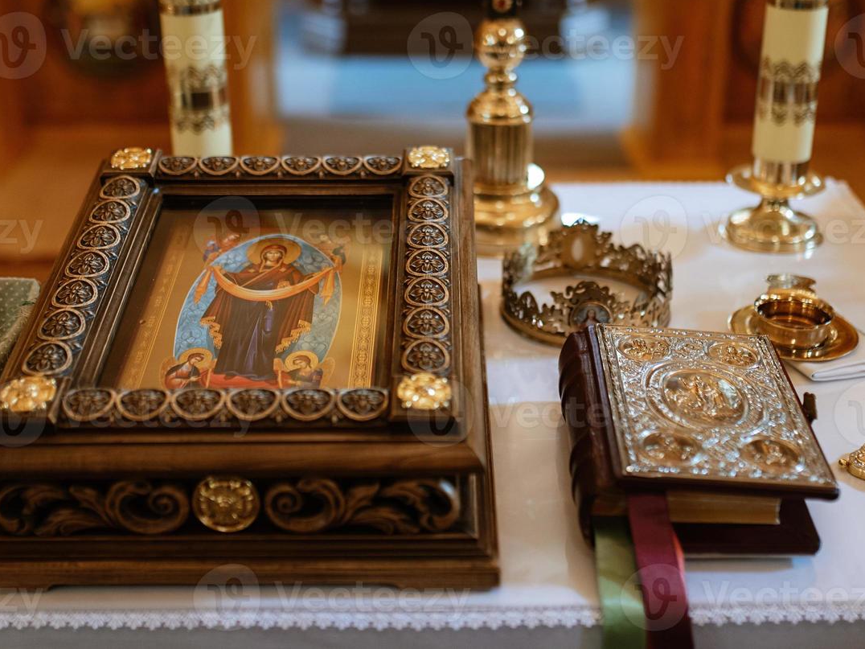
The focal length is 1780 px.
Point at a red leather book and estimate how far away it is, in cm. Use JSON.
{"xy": [692, 438], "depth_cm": 147.1}
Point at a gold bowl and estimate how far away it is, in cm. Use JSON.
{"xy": [794, 318], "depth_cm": 177.5}
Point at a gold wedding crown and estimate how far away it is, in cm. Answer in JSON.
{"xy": [585, 293], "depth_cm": 175.7}
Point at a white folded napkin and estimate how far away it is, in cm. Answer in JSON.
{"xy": [853, 363], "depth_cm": 171.0}
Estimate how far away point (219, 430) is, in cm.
141.2
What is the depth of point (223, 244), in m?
1.659
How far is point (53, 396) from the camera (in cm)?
142.3
